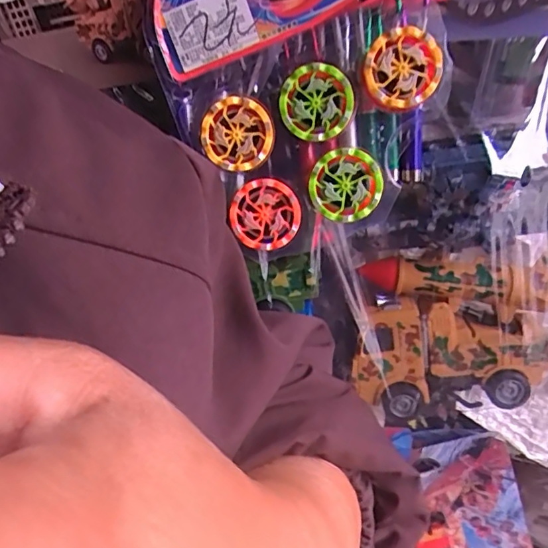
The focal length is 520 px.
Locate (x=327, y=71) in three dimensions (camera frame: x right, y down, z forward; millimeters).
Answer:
(30, -112, 287)

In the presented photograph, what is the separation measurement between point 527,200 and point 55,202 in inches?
10.86

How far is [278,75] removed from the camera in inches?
12.26

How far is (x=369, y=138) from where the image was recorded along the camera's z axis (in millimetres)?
322

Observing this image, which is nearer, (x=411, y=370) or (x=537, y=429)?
(x=411, y=370)

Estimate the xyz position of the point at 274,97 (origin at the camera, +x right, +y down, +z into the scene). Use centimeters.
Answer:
(0.0, -10.6, 31.0)

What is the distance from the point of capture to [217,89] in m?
0.32

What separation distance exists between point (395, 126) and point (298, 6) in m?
0.09

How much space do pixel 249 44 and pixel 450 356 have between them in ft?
0.83

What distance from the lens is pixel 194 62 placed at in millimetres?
298

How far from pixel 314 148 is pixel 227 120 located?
5.9 cm

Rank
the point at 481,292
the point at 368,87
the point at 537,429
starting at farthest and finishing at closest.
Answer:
the point at 537,429, the point at 481,292, the point at 368,87

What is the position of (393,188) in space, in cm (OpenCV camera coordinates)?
(7.2, -5.2, 31.2)

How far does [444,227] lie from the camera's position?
0.33 metres

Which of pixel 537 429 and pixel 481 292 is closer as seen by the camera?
pixel 481 292

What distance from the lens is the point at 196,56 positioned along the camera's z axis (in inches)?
11.66

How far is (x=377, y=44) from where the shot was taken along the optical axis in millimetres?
279

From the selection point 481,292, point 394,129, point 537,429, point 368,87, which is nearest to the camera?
point 368,87

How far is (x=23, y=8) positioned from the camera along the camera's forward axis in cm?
30.5

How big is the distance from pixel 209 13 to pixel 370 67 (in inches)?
3.76

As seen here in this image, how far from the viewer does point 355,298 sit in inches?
14.38

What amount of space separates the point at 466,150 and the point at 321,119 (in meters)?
0.10
